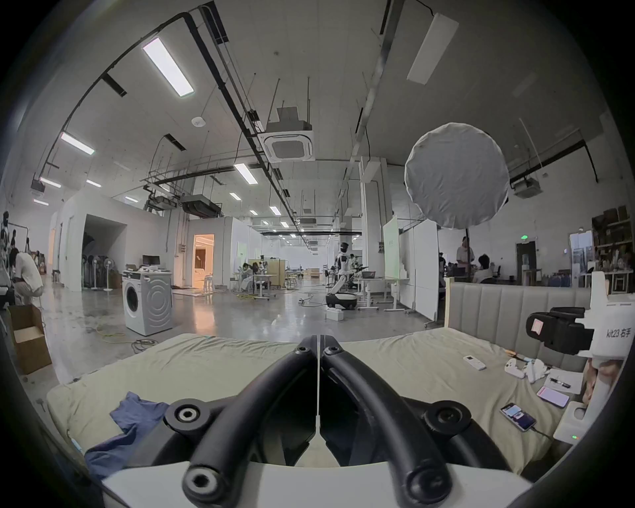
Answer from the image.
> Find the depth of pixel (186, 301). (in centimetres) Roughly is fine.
428 centimetres.
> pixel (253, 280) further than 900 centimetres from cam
no
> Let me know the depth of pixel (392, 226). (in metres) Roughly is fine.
Around 4.33 metres.
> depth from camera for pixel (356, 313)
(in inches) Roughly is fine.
About 151 inches from the camera.
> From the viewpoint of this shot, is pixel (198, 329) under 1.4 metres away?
no
